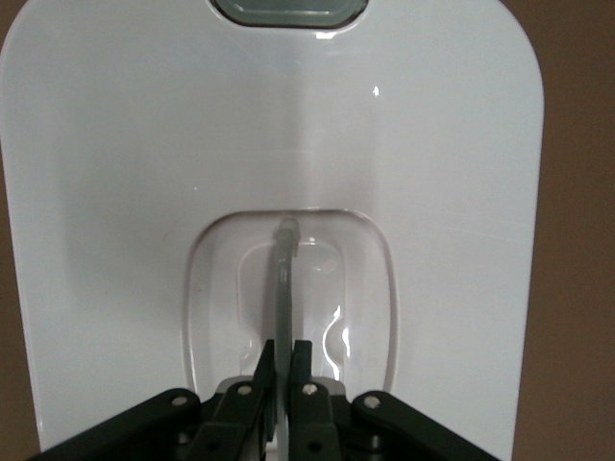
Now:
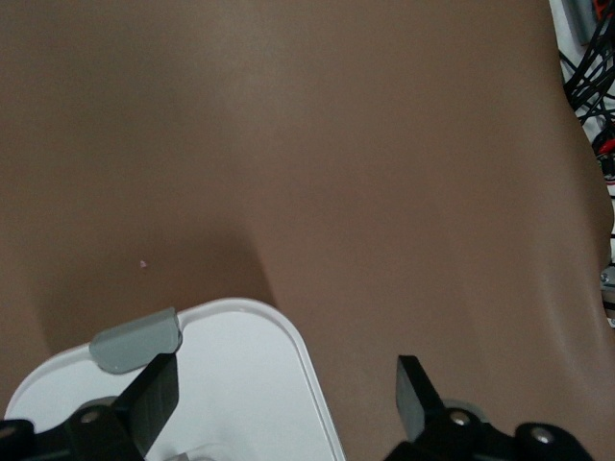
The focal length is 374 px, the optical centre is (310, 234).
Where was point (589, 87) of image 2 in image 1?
out of view
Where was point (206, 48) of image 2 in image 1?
out of view
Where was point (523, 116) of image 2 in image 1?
out of view
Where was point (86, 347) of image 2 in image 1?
out of view
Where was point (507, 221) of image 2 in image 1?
out of view
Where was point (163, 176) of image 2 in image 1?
out of view
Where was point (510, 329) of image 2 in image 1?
out of view
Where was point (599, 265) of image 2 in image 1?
out of view
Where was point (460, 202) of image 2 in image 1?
out of view
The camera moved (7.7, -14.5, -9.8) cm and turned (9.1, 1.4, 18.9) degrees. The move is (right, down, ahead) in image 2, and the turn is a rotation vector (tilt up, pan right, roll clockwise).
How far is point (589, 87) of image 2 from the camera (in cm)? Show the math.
Match in image 1: out of view, so can't triangulate
Depth by eye ≈ 49.1 cm
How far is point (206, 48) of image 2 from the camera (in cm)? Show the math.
Match in image 1: out of view, so can't triangulate
Depth by eye ≈ 43.6 cm
